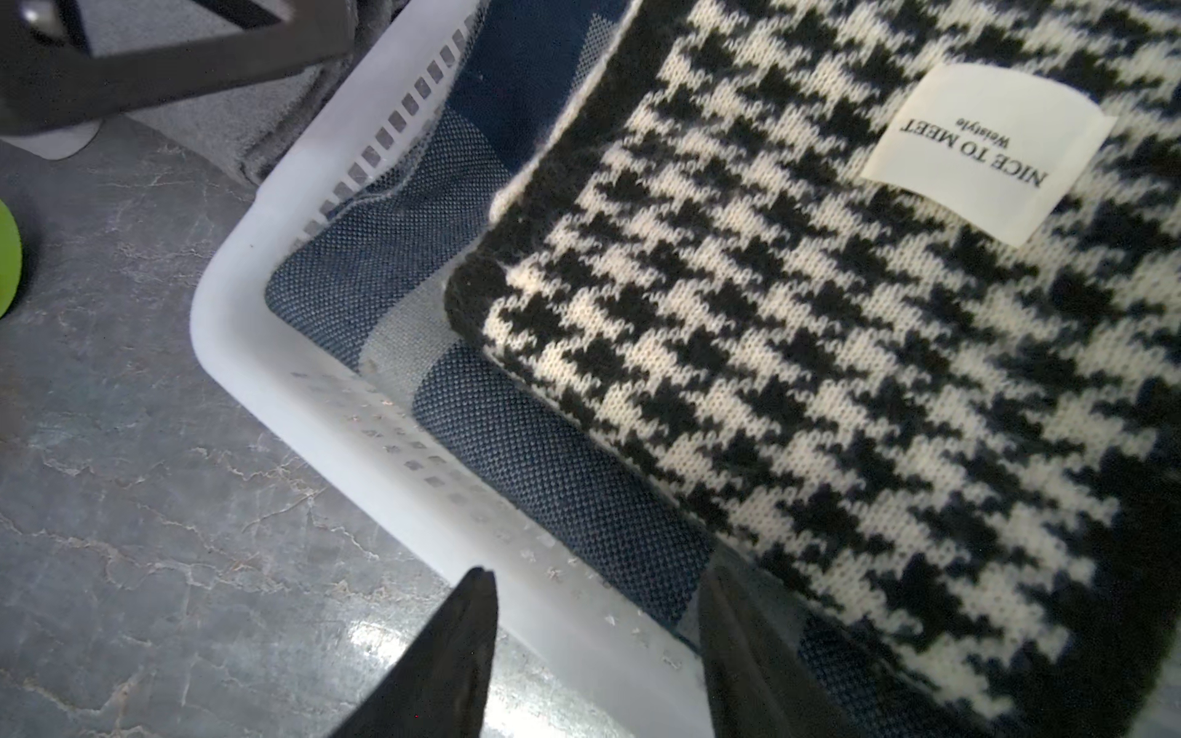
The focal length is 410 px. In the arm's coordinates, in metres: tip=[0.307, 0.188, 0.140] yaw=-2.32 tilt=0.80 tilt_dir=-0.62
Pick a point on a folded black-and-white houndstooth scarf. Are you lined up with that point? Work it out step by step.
Folded black-and-white houndstooth scarf: pixel (831, 384)
Going straight down, the gripper lands at: (602, 582)
Offset right in the image ≈ 0.071 m
Offset up in the image ≈ 0.053 m
Image right, in the arm's axes = (cos(yaw), sin(yaw)) = (cos(-2.32), sin(-2.32)) = (-0.681, -0.732)
Image up, in the arm's axes = (-sin(yaw), cos(yaw)) = (0.732, -0.681)
Move = offset right · image right + offset up · image up = 0.071 · (-0.681, -0.732) + 0.053 · (0.732, -0.681) = (-0.010, -0.088) m
Target = tip + move = (0.307, 0.188) + (-0.010, -0.088) = (0.297, 0.100) m
Length of the move = √((-0.010)² + (-0.088)²) = 0.089 m
Lined up (within 0.02 m)? 0.089 ≥ 0.02, so no
